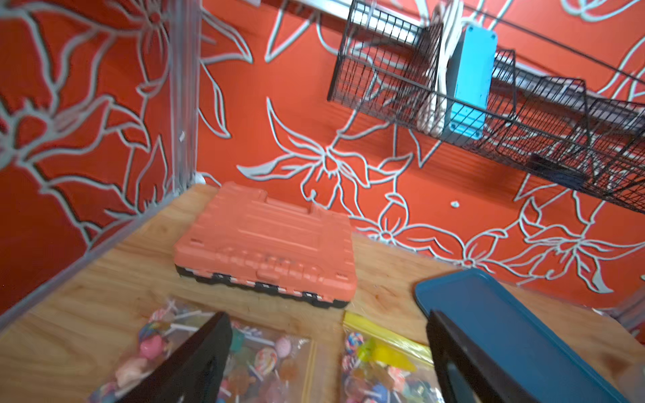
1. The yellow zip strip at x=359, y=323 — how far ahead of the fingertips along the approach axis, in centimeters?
That'd be 15.9 cm.
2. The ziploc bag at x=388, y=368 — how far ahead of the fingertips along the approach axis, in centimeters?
That'd be 9.9 cm.
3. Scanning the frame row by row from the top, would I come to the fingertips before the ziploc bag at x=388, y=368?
Yes.
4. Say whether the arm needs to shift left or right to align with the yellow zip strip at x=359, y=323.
The answer is right.
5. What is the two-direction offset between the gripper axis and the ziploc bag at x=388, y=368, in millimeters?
Move the gripper 78 mm right and 223 mm down.
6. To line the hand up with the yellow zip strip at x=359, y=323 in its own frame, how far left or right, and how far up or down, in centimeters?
It's 5.0 cm right and 22.8 cm down.
